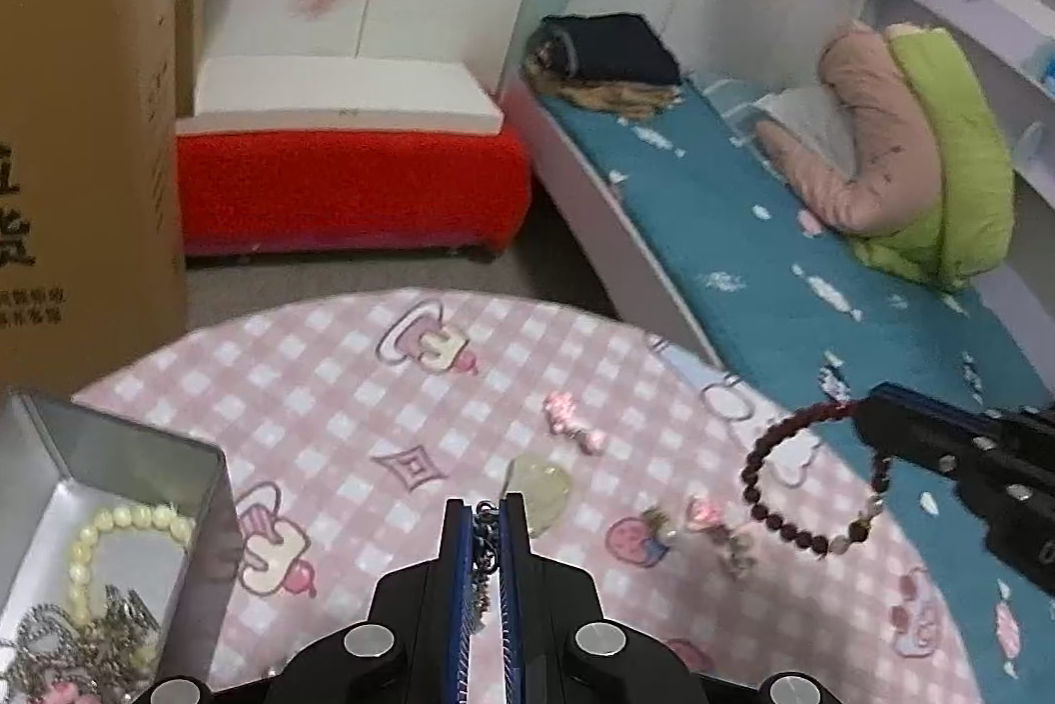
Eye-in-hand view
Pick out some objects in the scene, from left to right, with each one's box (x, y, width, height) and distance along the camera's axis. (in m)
- red storage bench: [178, 57, 353, 199]; 1.084 m
- white flat box: [178, 56, 325, 79]; 1.084 m
- pale green pendant: [504, 454, 67, 84]; 0.281 m
- folded dark clothing: [528, 13, 154, 74]; 1.245 m
- pink hair clip: [542, 391, 64, 64]; 0.318 m
- pink hair clip: [686, 496, 40, 36]; 0.297 m
- pink pillow: [755, 22, 187, 214]; 1.099 m
- green pillow: [870, 29, 144, 261]; 1.064 m

